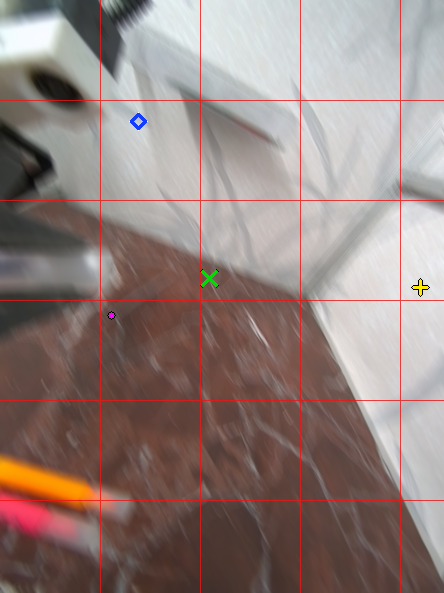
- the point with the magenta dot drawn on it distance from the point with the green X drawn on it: 26 cm
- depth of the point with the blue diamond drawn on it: 55 cm
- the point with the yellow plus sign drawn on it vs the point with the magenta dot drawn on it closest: the point with the magenta dot drawn on it
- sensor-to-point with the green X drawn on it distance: 61 cm
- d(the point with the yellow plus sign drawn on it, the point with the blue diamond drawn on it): 68 cm
